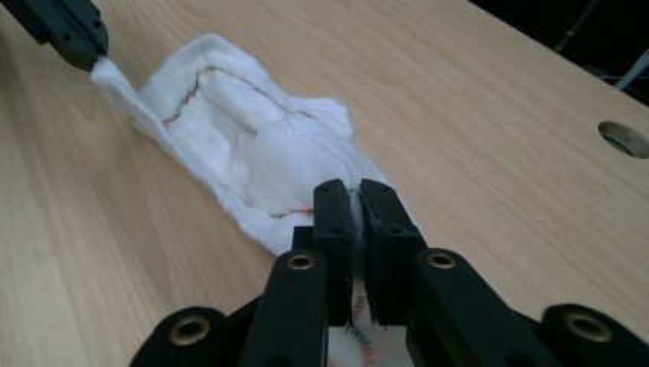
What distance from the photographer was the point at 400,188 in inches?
9.17

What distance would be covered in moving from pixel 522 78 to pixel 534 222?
0.633 ft

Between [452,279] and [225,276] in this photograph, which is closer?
[452,279]

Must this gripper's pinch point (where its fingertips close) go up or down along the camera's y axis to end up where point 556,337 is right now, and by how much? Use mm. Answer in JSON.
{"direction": "down", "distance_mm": 19}

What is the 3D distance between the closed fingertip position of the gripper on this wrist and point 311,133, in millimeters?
66

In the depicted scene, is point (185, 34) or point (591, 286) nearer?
point (591, 286)

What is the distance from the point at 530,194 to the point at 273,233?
0.639 feet

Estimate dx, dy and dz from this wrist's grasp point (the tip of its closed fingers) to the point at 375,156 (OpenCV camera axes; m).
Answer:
(0.030, -0.026, 0.136)

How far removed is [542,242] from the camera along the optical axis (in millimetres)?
223

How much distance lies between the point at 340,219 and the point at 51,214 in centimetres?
18.4

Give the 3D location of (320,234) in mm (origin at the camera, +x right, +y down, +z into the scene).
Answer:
(-1, 12, 77)

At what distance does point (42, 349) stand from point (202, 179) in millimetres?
108

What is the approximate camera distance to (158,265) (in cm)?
17.5

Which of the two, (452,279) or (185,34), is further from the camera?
(185,34)

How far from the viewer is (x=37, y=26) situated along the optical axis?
0.151 m

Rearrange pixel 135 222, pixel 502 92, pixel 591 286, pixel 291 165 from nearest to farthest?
pixel 291 165
pixel 135 222
pixel 591 286
pixel 502 92

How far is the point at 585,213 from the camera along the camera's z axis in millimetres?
246

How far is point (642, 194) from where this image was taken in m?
0.268

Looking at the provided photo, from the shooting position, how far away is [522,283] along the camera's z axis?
0.663 ft

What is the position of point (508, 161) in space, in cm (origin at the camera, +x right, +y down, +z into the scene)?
(14.9, -1.8, 26.8)

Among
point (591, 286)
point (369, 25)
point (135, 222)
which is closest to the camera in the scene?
point (135, 222)

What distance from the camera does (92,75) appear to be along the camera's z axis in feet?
0.524

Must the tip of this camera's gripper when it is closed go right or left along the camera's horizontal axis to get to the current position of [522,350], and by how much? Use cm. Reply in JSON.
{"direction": "right", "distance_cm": 2.0}

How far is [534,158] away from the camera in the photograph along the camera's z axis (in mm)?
275

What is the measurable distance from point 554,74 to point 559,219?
0.216m

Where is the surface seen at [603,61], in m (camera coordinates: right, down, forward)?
(1.455, -0.632, 1.718)

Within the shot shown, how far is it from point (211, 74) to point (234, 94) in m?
0.034
